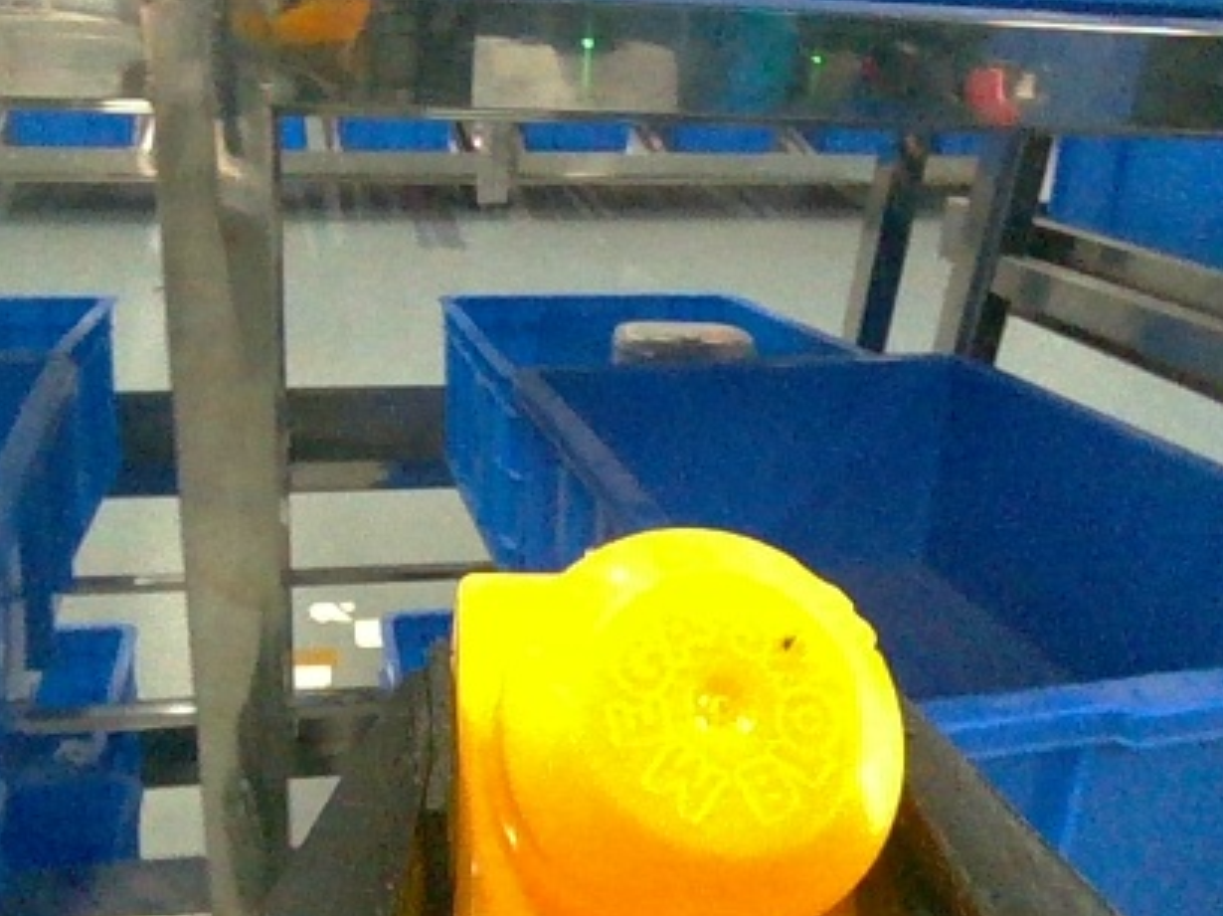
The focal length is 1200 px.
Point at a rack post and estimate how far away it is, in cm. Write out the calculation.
Pixel: (216, 302)
Endpoints: (168, 325), (281, 321)
Size in the image = sqrt((281 - 168)^2 + (325 - 321)^2) = 113 px
True size: about 4.0 cm
Distance = focal length * true size / size in the image = 1200 * 4.0 / 113 = 42.5 cm
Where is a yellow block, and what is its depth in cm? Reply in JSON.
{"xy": [696, 735], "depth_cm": 6.9}
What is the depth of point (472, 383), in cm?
109.7
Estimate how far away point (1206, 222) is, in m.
1.162
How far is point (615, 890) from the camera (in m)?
0.071
